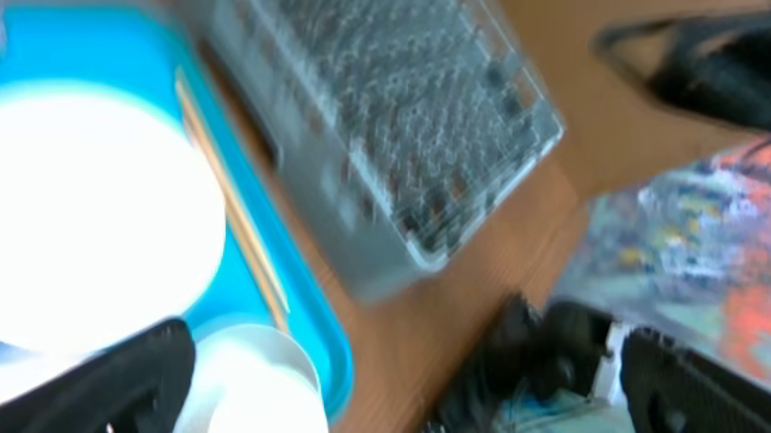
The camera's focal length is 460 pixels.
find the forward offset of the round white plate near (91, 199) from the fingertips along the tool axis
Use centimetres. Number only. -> 21.9
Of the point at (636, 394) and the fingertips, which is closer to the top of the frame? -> the fingertips
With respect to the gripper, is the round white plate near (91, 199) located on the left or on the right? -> left
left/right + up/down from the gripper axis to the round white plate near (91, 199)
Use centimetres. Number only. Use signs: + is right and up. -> (-23.2, -8.4)
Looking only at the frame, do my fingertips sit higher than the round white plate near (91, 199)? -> no
